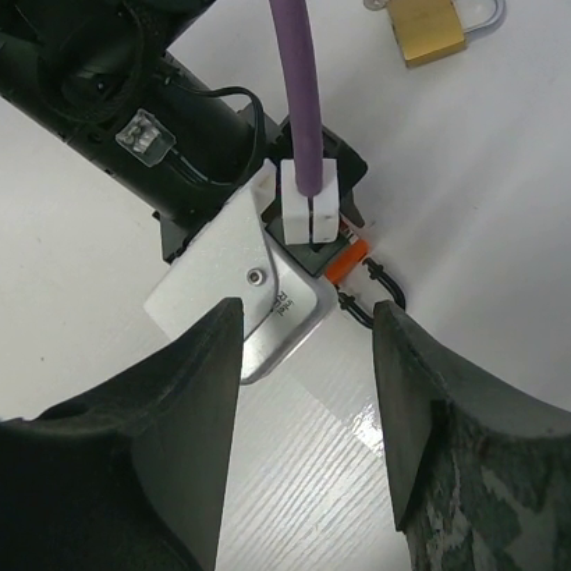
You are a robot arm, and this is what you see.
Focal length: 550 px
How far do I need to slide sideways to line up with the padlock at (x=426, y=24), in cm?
7.4 cm right
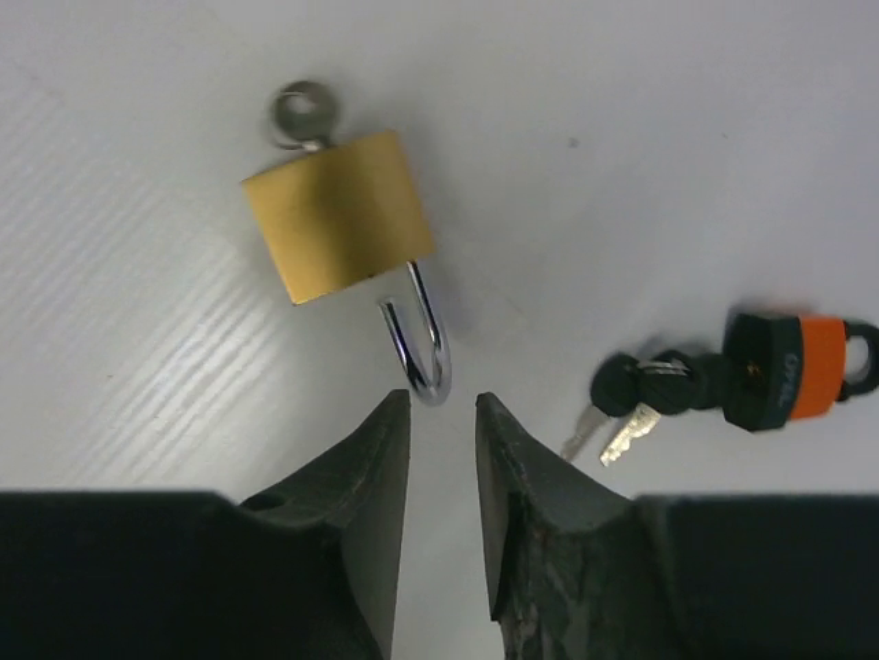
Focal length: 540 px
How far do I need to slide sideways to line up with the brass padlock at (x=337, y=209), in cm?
3.1 cm left
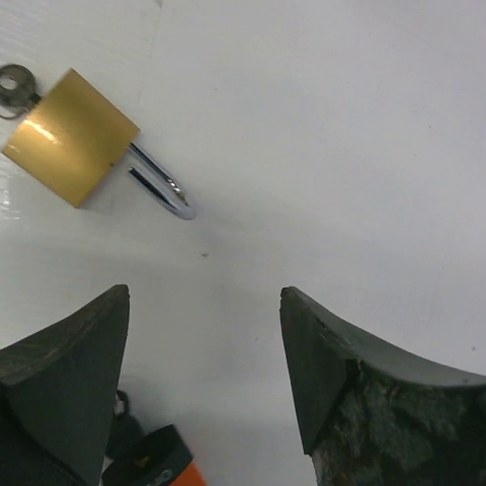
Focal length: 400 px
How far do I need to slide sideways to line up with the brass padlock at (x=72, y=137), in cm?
5.7 cm left
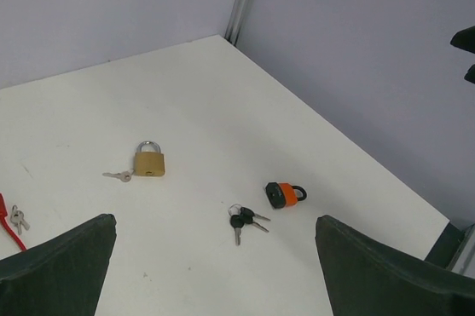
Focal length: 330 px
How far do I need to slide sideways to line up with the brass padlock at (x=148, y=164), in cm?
11.4 cm left
